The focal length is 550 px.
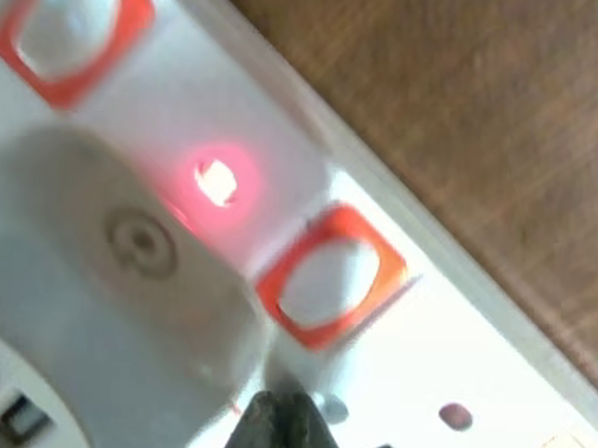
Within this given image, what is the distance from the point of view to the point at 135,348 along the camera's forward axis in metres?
0.059

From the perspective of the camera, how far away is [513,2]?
86 mm

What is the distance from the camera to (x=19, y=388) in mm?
60

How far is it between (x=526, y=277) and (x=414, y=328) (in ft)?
0.103

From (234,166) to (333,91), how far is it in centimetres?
2.7

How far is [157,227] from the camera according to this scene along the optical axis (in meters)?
0.067

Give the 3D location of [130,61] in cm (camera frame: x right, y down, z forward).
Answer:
(-2.5, -2.4, 7.9)

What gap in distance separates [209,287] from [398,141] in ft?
0.158

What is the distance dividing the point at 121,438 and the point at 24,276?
2.2 cm

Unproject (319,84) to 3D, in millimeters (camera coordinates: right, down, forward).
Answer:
(4, -25, 99)

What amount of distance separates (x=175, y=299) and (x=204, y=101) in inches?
1.25

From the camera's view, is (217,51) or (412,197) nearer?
(217,51)

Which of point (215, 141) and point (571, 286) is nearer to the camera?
point (215, 141)

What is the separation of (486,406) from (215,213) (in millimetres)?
55

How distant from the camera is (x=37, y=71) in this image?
0.264 ft

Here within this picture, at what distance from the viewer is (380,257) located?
8.5cm

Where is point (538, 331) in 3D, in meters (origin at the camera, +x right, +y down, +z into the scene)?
(0.047, 0.021, 0.108)

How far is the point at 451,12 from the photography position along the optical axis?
8.9 centimetres

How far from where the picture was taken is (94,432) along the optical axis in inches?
2.40

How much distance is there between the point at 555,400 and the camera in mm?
91
